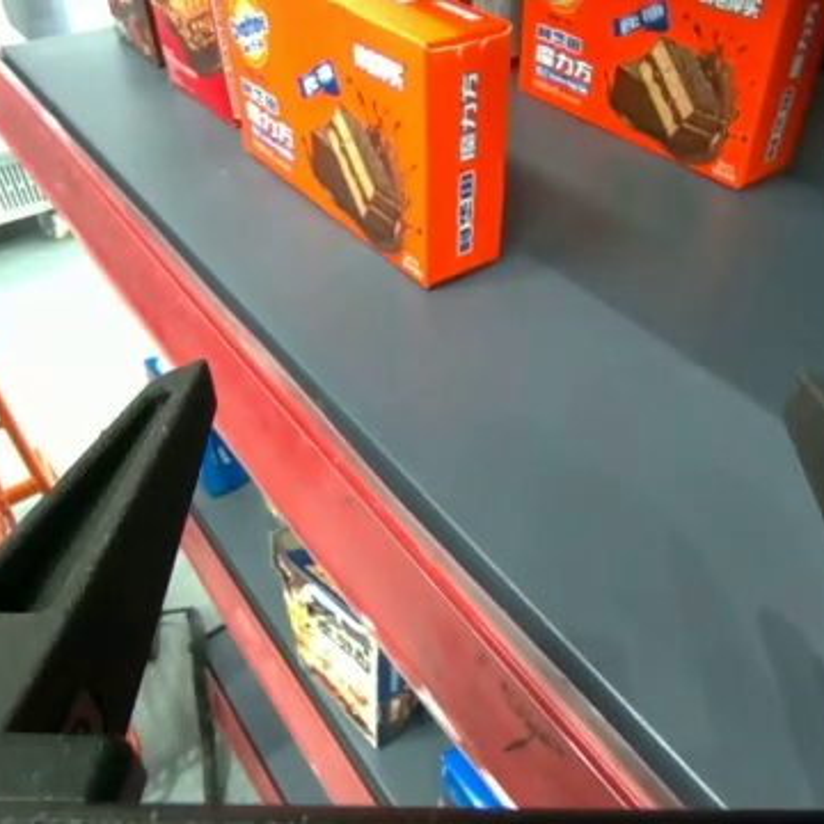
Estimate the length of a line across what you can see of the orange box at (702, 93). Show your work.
Physical span: about 18.1 cm
Edge pixels: (527, 93), (811, 93)
Span in pixels = 811 - 527 = 284 px
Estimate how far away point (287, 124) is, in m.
0.384
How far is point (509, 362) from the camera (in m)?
0.306
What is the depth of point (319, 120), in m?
0.357
